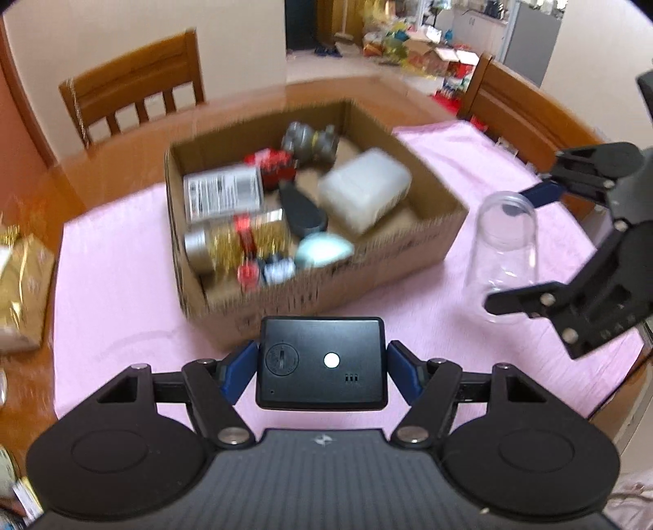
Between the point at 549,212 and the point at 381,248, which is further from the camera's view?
the point at 549,212

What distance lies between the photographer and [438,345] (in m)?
0.262

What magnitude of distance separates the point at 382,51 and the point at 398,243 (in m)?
3.601

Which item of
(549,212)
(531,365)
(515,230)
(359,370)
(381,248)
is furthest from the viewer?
(549,212)

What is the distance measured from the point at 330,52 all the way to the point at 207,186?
340.4 cm

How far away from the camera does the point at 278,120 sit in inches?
13.99

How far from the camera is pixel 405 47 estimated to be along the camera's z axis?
2.465 meters

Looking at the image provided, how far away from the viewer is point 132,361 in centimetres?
24.0

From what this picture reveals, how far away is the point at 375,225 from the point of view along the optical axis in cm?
31.5

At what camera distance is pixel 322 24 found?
2813mm

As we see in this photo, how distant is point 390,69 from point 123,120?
2533mm

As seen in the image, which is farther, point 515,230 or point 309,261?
point 309,261

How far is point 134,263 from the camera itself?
29.8 cm

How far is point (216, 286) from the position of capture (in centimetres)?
27.2

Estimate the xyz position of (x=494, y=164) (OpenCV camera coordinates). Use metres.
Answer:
(0.280, -0.180, 0.416)

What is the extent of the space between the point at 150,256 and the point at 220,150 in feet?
0.524

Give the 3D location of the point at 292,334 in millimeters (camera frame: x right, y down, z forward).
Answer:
(-15, 30, 150)

